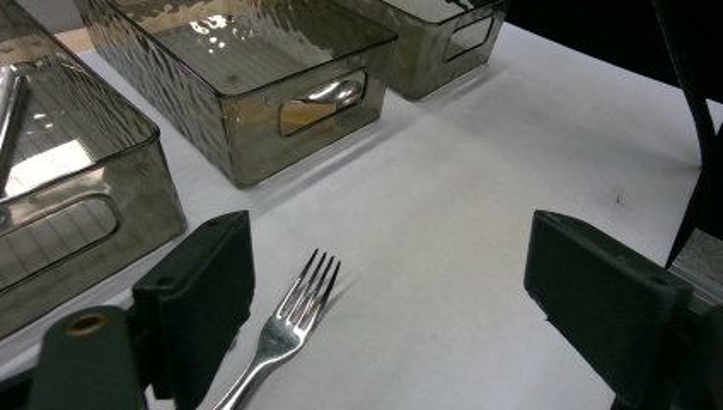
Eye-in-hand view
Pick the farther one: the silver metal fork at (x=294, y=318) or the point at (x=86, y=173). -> Farther: the silver metal fork at (x=294, y=318)
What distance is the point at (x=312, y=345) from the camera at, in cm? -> About 19.6 cm.
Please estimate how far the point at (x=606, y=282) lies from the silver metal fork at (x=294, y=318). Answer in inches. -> roughly 6.5 in
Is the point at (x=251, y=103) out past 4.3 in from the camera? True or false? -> true
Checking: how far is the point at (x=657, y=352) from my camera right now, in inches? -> Around 2.5 in.
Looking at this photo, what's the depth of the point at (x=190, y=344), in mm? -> Close to 66 mm.
